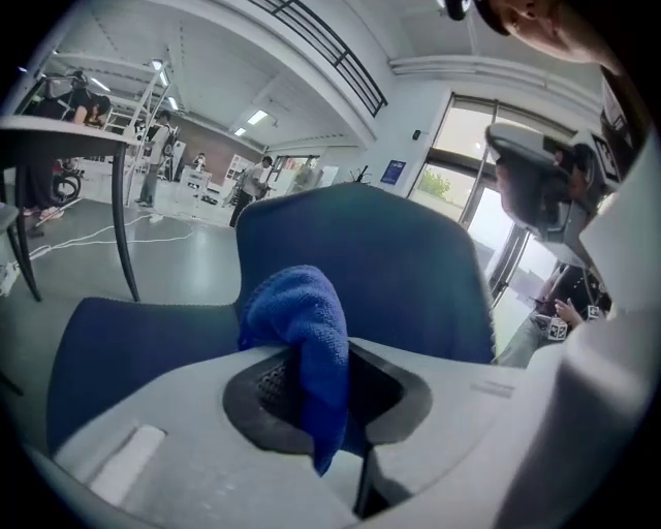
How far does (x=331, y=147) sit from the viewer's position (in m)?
3.34

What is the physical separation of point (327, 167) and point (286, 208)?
3.07 m

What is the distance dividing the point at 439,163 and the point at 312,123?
9.478 ft

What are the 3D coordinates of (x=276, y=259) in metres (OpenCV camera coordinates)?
(-0.097, -0.001, 0.293)

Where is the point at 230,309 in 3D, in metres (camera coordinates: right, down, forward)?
(-0.234, 0.120, 0.339)

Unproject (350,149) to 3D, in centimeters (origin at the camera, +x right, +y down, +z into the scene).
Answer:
(52.4, -240.5, 292.6)

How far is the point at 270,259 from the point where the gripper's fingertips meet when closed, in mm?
229

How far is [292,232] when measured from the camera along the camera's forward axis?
0.29 m

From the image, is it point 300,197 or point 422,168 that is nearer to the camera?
point 300,197

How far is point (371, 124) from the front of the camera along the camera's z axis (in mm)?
2261

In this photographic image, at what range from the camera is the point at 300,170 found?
9.713ft

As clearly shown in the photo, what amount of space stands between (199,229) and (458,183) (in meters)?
3.73

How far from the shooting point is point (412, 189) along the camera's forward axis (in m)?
2.32

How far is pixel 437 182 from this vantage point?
2103 mm

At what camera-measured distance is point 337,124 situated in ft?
7.37

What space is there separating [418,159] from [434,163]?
1.238ft

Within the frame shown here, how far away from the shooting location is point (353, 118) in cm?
208.9

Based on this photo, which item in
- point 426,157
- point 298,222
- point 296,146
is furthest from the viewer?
point 296,146

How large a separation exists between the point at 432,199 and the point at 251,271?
2813 mm

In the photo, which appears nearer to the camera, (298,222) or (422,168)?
(298,222)

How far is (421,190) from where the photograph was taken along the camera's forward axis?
2.27m

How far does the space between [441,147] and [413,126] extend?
0.62 metres

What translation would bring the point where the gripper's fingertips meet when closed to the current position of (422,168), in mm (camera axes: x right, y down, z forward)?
(1656, -1636, 2097)

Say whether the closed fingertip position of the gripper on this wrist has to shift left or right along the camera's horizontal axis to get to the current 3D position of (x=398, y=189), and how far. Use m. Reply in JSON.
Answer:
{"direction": "right", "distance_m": 1.120}

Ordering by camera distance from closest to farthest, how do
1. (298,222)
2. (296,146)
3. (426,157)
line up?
(298,222), (426,157), (296,146)
